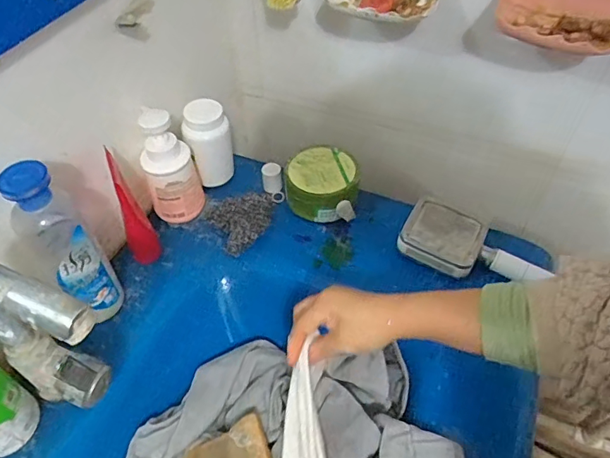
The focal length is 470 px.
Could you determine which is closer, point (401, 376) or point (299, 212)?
point (401, 376)

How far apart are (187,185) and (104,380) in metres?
0.254

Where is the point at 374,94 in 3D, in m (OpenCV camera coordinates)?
(0.099, -0.195, 0.685)

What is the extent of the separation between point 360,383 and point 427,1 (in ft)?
1.402

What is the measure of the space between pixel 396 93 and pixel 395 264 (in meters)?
0.241

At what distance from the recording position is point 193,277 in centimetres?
60.4

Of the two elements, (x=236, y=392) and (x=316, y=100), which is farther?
(x=316, y=100)

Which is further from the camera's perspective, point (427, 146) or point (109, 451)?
point (427, 146)

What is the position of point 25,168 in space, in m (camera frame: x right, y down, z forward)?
(-0.250, -0.054, 0.408)

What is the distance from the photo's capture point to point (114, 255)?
0.607 metres

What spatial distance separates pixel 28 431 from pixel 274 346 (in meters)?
0.278

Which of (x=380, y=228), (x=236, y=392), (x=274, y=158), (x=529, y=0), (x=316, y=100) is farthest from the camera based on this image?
(x=274, y=158)

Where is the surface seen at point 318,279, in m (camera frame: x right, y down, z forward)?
(0.017, 0.064, 0.618)

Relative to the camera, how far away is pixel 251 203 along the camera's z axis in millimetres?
639

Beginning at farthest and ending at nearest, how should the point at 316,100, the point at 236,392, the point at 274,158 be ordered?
the point at 274,158 > the point at 316,100 > the point at 236,392

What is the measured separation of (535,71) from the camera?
563mm

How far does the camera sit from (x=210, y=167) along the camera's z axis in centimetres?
65.9

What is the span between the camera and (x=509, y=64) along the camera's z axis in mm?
567

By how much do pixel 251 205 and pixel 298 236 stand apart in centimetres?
7.7

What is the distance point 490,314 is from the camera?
1.376 ft

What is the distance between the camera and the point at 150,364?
567 millimetres

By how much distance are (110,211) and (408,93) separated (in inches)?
16.80

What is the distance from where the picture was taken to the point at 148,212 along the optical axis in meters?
0.642
